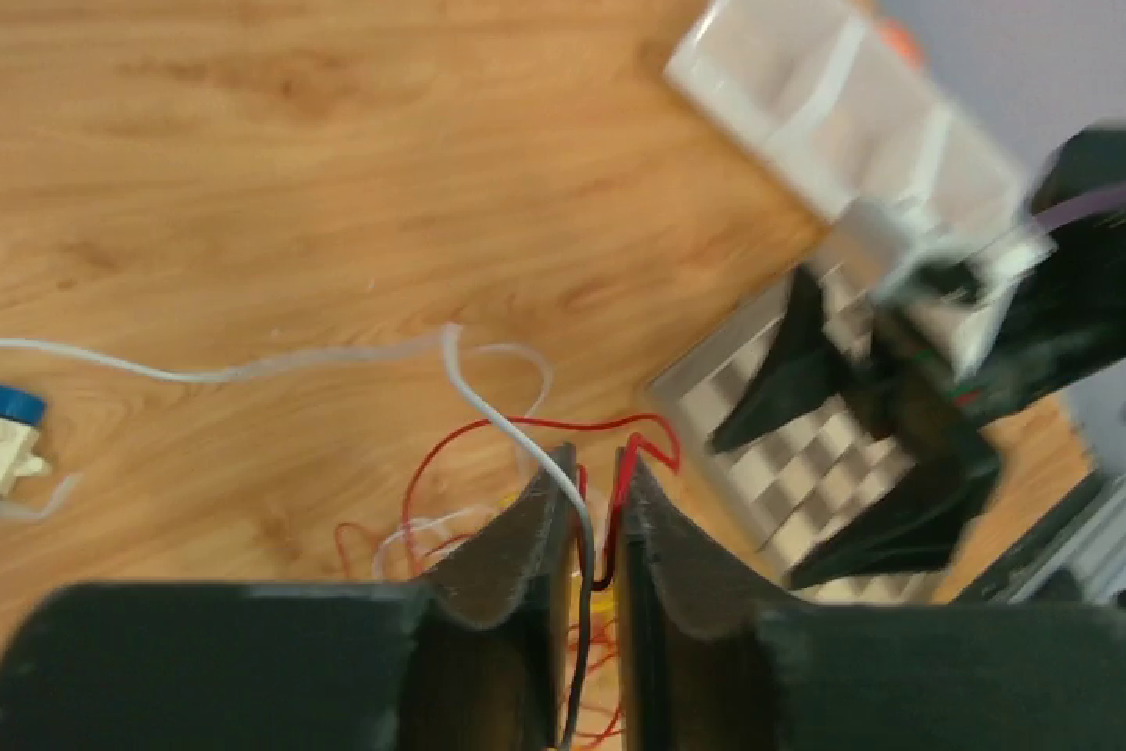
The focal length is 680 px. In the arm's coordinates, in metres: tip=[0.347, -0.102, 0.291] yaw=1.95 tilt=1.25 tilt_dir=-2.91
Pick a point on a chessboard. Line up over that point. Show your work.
Chessboard: pixel (796, 481)
Spot straight below the gripper: (393, 552)
Error right in the picture: about 0.290 m
Error up in the picture: about 0.064 m
Picture right, in the arm's axes = (cos(yaw), sin(yaw)) = (cos(1.95), sin(1.95)) = (-0.370, 0.929)
Picture up, in the arm's axes = (-sin(yaw), cos(yaw)) = (-0.929, -0.370)
Move = error right * picture right + error up * picture up = 0.290 * (-0.370, 0.929) + 0.064 * (-0.929, -0.370) = (-0.167, 0.246) m
Goal = tip + move = (0.347, -0.102) + (-0.167, 0.246) = (0.180, 0.144) m
Distance to move = sqrt((-0.167)^2 + 0.246^2) = 0.297 m
Lined up to begin with (within 0.02 m)? 0.297 >= 0.02, so no
